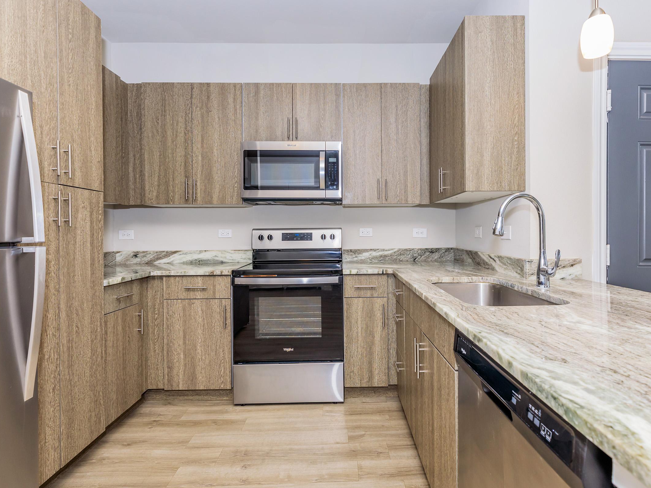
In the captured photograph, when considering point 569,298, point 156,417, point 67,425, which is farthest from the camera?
point 156,417

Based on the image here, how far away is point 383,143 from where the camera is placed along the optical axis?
266cm

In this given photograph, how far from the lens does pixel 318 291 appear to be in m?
2.41

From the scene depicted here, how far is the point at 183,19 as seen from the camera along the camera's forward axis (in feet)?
8.51

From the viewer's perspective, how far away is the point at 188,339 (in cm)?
245

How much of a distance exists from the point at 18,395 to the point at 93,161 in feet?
3.62

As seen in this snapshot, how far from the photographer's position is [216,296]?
244cm

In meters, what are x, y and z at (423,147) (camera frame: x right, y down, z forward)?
(0.74, -0.72, 2.66)

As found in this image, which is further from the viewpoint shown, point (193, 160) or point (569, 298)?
point (193, 160)

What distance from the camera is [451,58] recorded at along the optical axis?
2.09 metres

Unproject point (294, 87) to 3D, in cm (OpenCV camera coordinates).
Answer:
(-23, -115, 264)

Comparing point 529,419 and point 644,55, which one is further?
point 644,55

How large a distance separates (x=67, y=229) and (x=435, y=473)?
190cm

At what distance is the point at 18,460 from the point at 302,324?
57.9 inches

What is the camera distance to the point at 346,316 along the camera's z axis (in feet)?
8.01

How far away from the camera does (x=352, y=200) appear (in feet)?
8.79

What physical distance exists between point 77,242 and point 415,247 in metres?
2.34

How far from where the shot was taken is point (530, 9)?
5.93ft

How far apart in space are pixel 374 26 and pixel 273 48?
837 millimetres

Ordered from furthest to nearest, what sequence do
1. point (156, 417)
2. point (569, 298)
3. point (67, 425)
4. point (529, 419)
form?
point (156, 417)
point (67, 425)
point (569, 298)
point (529, 419)

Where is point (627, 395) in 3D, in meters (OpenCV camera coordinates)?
(0.47, 0.23, 0.54)

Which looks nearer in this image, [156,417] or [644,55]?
[644,55]

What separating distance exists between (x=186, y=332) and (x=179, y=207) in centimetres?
110
